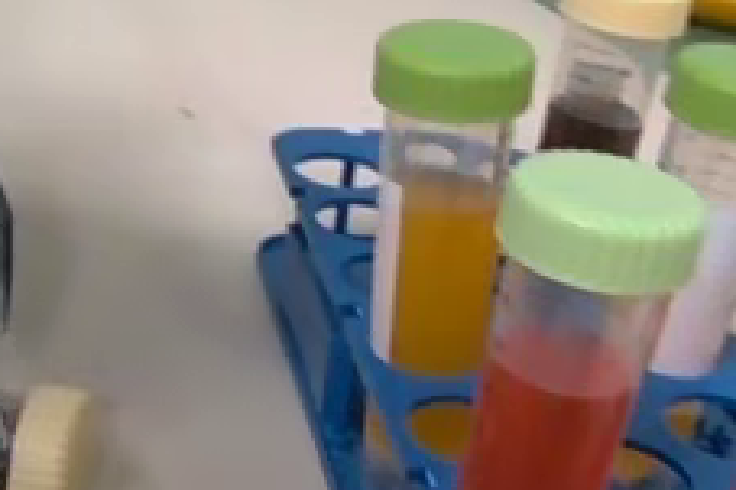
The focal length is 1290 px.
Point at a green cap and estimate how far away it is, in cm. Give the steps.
Pixel: (598, 222)
Edges: (508, 192), (696, 255)
Size in pixels = sqrt((696 - 508)^2 + (255 - 192)^2) = 198 px
Actual size ≈ 3.0 cm
Depth = focal length * actual size / size in pixels = 1290 * 3.0 / 198 = 19.5 cm
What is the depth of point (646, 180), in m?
0.208
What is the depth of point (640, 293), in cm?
19.7
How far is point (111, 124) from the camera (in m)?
0.507
